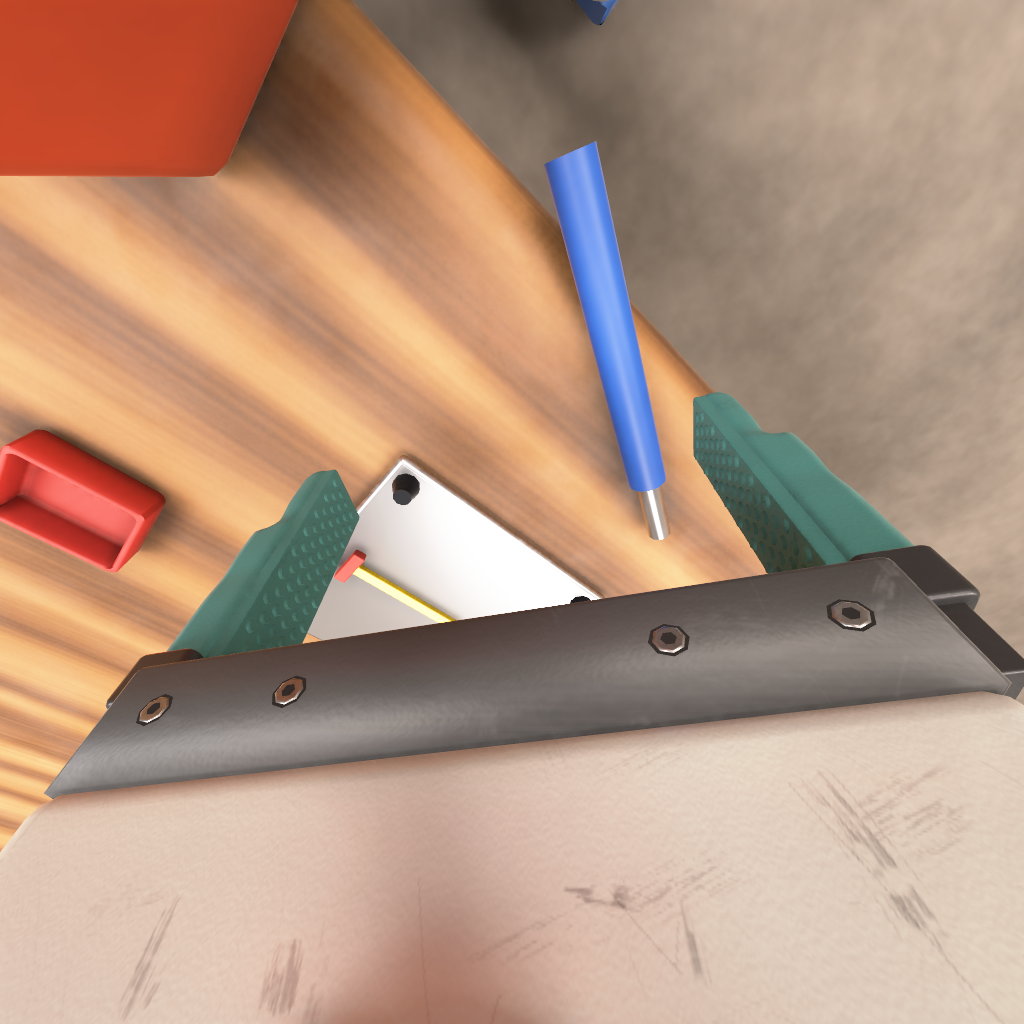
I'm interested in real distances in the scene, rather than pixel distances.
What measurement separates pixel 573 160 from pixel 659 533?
0.14 m

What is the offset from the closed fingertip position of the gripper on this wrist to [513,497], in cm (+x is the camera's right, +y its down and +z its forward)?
(0.0, 0.9, 6.9)

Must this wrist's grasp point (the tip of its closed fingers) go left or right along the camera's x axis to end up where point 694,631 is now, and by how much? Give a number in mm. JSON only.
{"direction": "right", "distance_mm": 22}

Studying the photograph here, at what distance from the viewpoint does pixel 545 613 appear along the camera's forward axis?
0.217ft

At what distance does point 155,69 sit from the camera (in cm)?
9.8

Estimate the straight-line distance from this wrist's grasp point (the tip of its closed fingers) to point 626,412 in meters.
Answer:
0.06

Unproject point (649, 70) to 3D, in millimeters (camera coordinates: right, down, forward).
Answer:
(220, -707, 767)

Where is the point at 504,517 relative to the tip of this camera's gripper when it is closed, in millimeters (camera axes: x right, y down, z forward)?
(-4, 18, 76)

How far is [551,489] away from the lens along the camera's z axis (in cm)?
21.9

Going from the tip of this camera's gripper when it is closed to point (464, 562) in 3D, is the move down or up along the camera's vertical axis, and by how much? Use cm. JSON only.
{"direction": "down", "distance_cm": 4.1}

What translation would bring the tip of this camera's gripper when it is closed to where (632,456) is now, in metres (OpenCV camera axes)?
(0.048, -0.006, 0.040)

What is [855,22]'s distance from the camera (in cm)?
73.3

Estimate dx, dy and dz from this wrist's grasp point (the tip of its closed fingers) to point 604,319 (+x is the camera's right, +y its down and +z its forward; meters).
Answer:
(0.031, -0.049, 0.010)

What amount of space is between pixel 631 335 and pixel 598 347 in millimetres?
12

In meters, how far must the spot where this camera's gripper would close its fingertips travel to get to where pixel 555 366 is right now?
0.06

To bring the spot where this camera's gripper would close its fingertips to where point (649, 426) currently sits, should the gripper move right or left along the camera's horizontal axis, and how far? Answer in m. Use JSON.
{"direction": "right", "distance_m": 0.053}

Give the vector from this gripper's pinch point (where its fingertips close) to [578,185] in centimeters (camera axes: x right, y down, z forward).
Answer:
(1.9, -8.0, -1.2)

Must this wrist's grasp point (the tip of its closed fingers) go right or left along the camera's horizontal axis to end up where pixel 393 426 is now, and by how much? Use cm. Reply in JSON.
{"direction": "left", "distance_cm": 5.0}

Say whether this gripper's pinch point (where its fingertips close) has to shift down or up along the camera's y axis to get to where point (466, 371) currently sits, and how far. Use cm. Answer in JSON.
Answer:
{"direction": "up", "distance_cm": 3.9}
